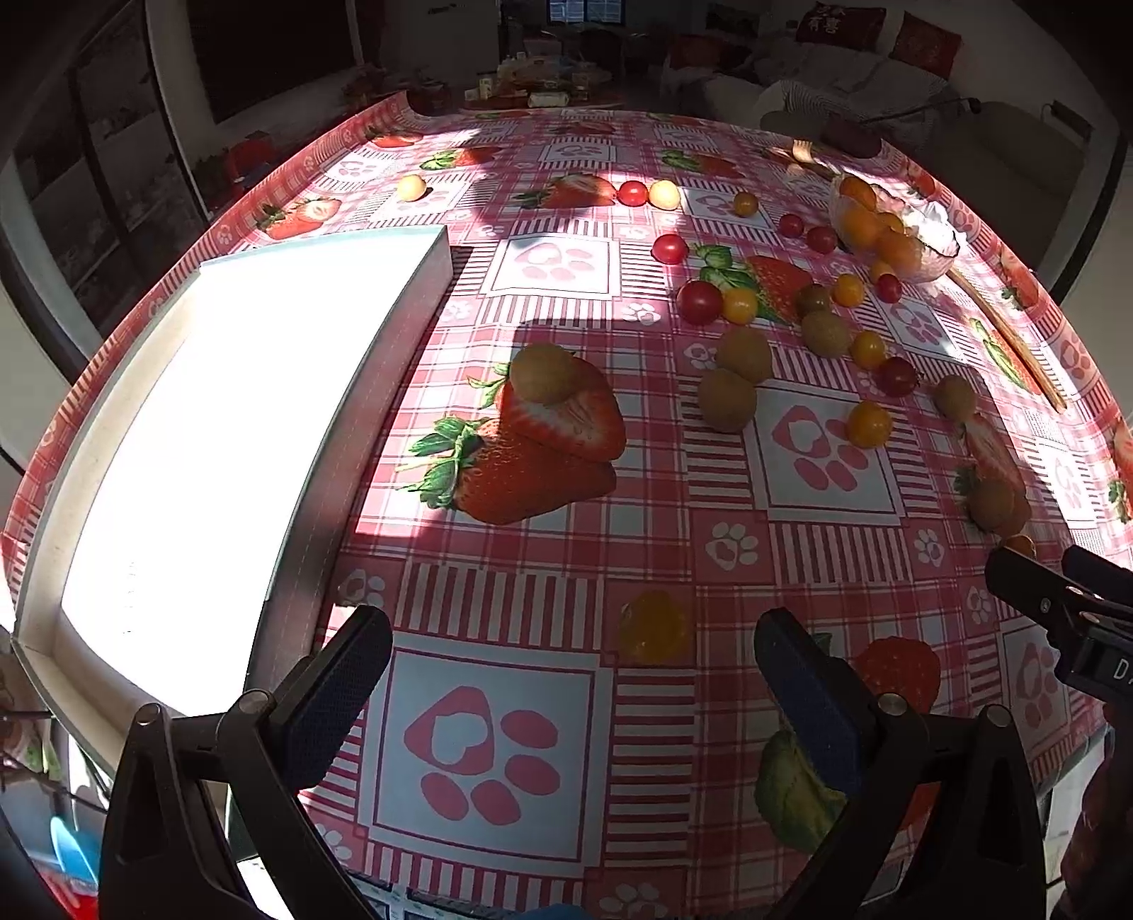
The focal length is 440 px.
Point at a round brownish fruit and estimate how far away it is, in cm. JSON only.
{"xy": [544, 371], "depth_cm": 15.9}
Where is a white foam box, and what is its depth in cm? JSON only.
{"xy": [198, 509], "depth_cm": 14.3}
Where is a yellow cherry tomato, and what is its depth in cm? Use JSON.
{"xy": [741, 305], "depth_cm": 19.0}
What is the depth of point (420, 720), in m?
0.113
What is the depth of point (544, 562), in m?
0.141
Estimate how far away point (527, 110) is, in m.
0.473
